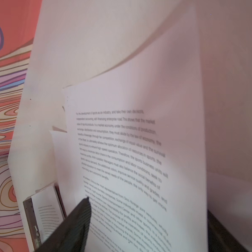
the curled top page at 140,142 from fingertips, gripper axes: Right 0.1 in, up 0.8 in, forward 1.6 in.
